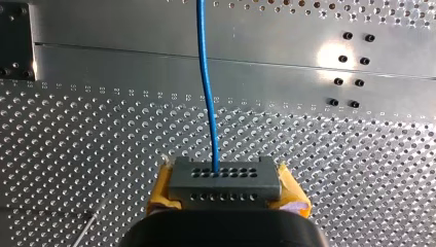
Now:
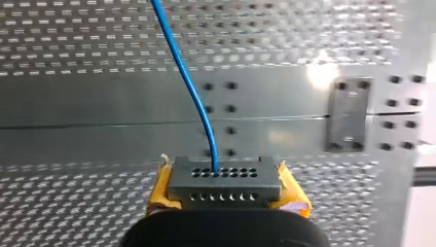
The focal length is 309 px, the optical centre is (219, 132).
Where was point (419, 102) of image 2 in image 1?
out of view
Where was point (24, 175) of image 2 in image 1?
[155, 101]
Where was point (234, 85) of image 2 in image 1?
[373, 39]
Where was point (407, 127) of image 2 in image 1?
out of view
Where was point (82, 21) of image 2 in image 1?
out of view
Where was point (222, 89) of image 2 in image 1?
[360, 40]
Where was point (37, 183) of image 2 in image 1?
[166, 111]
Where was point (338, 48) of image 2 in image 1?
out of view
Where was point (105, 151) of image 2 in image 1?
[236, 88]
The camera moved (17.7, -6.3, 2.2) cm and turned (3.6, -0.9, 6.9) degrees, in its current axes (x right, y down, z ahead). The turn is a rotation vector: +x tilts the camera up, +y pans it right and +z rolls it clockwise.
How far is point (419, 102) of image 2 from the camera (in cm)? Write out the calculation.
In image 1: out of view, so can't triangulate
Depth ≈ 41.0 cm
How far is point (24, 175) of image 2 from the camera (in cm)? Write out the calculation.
In image 1: (155, 101)
Lens distortion: small
Without the rotation = (155, 101) rotated by (-3.6, 0.9, -6.9) degrees = (158, 128)
Disparity in x = 158 - 24 = 134 px
Pixels from centre = 158 - 219 = -61 px
Depth = (focal length * move right - pixels from centre * move ahead) / disparity = (309 * 17.7 - (-61) * 2.2) / 134 = (5469.3 - (-134.2)) / 134 = 5603.5 / 134 = 41.8 cm
